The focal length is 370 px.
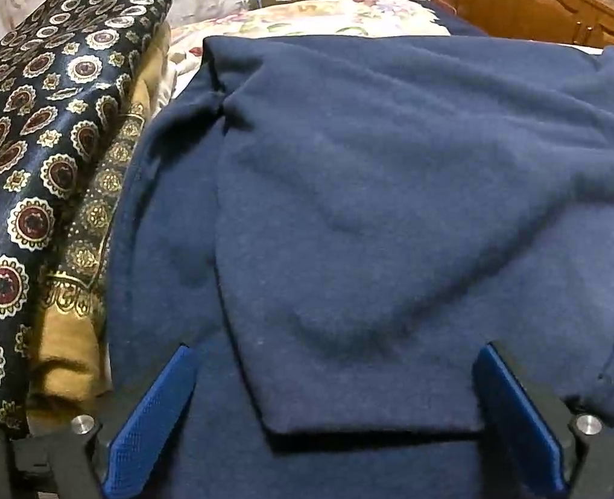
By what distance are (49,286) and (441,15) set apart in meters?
1.346

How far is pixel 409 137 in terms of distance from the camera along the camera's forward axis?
0.151 metres

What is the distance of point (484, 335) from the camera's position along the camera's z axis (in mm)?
113

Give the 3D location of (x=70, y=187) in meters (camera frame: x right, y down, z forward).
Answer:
(-0.080, -0.021, 0.107)

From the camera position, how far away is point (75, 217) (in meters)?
0.109

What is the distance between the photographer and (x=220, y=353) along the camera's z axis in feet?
0.395

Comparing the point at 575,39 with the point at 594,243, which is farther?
the point at 575,39

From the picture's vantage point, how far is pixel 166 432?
9.0 cm

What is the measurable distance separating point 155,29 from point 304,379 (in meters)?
0.200

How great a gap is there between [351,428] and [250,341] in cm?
4.1

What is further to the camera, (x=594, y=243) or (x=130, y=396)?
(x=594, y=243)

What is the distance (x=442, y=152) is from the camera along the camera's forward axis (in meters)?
0.146

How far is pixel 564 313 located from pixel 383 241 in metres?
0.073

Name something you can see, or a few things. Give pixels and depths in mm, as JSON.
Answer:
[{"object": "navy knit garment", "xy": [405, 206], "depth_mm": 135}]

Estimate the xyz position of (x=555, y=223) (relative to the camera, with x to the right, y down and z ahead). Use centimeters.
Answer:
(10.4, -1.1, 13.3)

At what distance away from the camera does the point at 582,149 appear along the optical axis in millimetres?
152

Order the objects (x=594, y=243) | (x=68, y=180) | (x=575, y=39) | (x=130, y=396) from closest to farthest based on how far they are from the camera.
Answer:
1. (x=130, y=396)
2. (x=68, y=180)
3. (x=594, y=243)
4. (x=575, y=39)

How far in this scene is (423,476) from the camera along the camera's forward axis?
0.310ft
